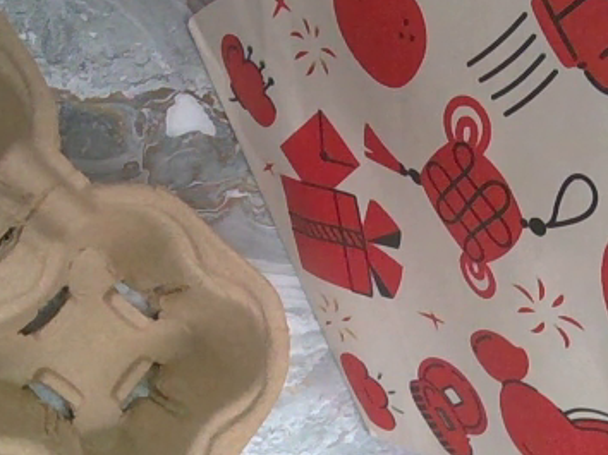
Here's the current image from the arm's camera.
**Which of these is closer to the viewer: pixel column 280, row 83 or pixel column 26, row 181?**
pixel column 26, row 181

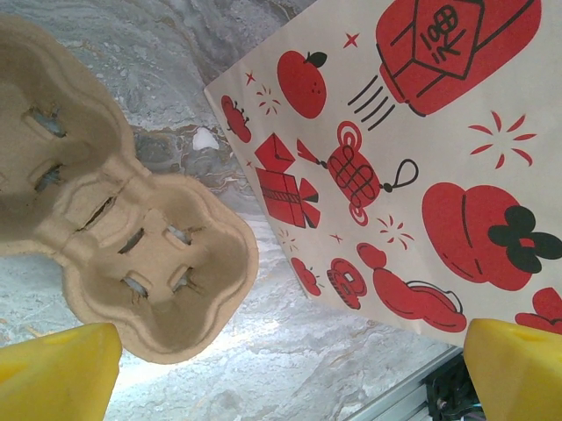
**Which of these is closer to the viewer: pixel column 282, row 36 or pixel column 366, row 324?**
pixel column 282, row 36

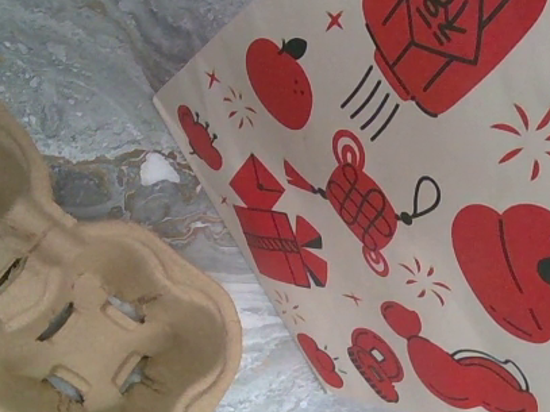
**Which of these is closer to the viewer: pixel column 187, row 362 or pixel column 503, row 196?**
pixel column 503, row 196

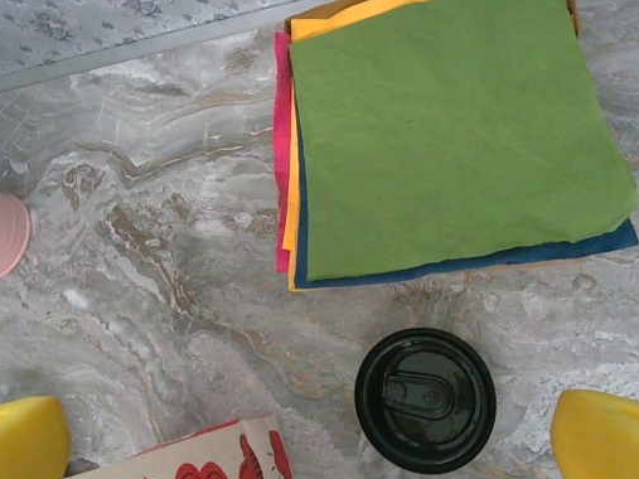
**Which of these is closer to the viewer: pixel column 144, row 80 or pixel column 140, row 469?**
pixel column 140, row 469

